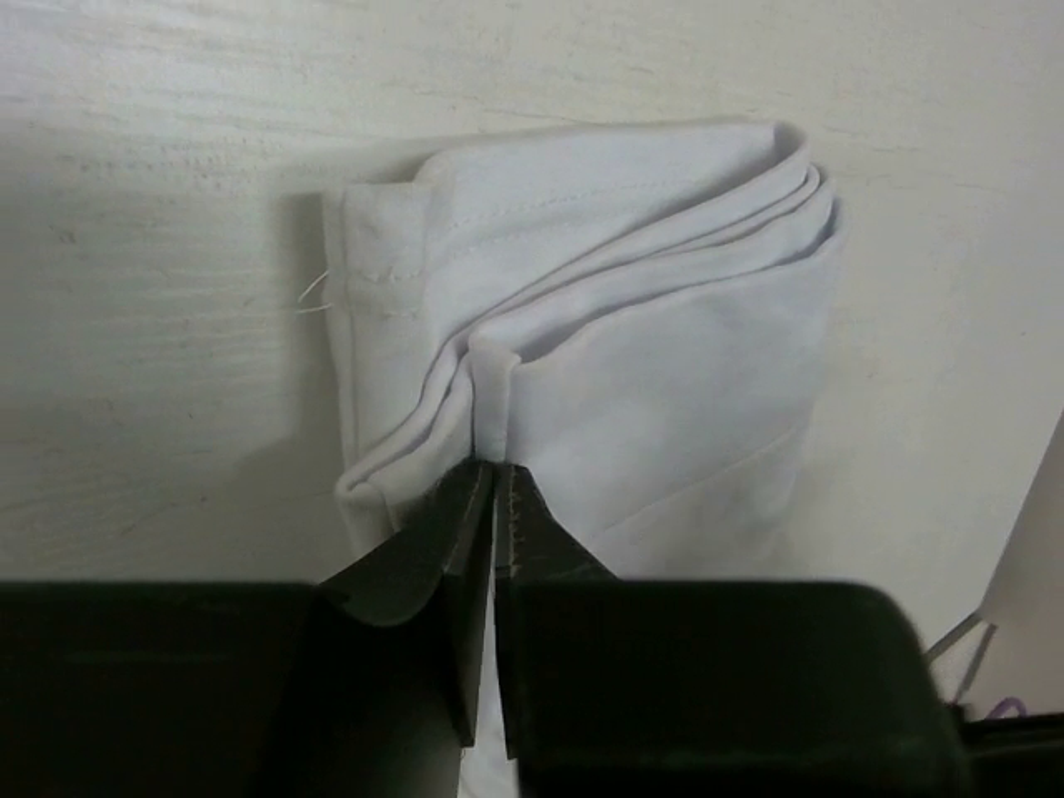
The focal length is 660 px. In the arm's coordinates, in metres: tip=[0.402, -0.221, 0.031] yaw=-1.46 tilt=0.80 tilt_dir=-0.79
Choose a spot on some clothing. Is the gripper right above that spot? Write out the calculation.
Clothing: at (649, 316)
Going straight down, the gripper lands at: (449, 447)
Offset right in the picture ≈ 0.053 m
Offset up in the picture ≈ 0.027 m
Picture right, in the arm's axes = (cos(yaw), sin(yaw)) = (cos(-1.46), sin(-1.46)) = (0.111, -0.994)
Picture up, in the arm's axes = (-sin(yaw), cos(yaw)) = (0.994, 0.111)
Move = offset right × picture right + offset up × picture up = 0.053 × (0.111, -0.994) + 0.027 × (0.994, 0.111) = (0.033, -0.050) m
Target = tip + move = (0.402, -0.221) + (0.033, -0.050) = (0.435, -0.271) m
Distance to move = √(0.033² + (-0.050)²) = 0.060 m
Lined up (within 0.02 m)? 0.060 ≥ 0.02, so no
